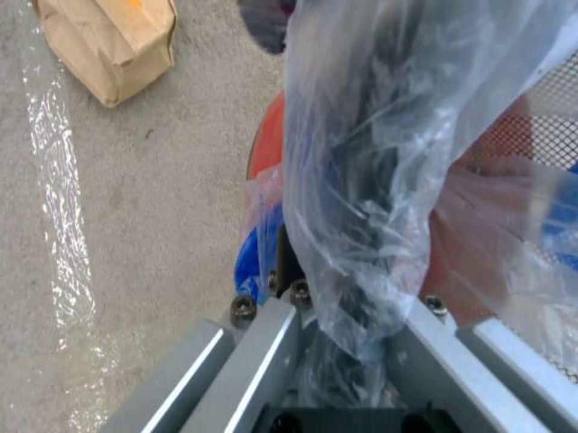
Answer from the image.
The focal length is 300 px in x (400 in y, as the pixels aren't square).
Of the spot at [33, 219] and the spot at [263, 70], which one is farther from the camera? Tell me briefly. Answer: The spot at [263, 70] is deeper.
